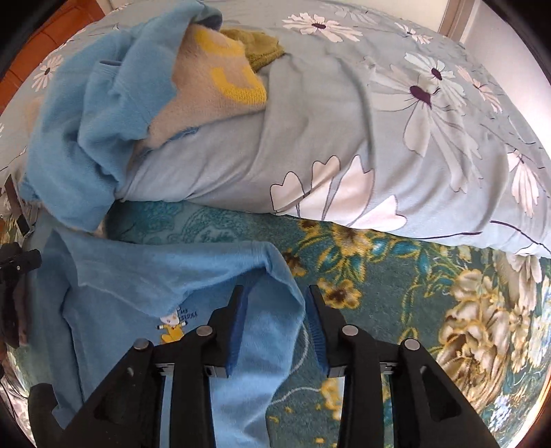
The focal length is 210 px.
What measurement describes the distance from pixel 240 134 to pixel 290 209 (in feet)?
0.274

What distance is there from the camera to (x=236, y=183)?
0.176 metres

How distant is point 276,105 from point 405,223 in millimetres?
167

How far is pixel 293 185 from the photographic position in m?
0.172

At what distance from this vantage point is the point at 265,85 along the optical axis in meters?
0.197

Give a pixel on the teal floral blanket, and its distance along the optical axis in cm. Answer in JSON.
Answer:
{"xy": [413, 293], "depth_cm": 17.2}

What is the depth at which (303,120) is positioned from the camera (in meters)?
0.182

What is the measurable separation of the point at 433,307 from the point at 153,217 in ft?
1.026

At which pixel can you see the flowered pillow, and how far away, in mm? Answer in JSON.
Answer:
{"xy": [344, 138], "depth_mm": 171}

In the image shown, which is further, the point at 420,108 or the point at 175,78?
the point at 420,108

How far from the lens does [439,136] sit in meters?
0.155

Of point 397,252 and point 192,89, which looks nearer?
point 192,89

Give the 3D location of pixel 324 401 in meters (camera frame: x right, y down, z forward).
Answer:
(0.047, 0.158, 0.151)

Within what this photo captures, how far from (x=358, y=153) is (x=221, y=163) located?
121 mm

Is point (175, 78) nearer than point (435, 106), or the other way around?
point (175, 78)

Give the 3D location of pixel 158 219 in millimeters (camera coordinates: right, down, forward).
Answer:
(-123, -17, 199)

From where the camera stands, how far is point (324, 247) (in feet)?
0.627

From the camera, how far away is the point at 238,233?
0.633 ft

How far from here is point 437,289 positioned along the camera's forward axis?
169 millimetres
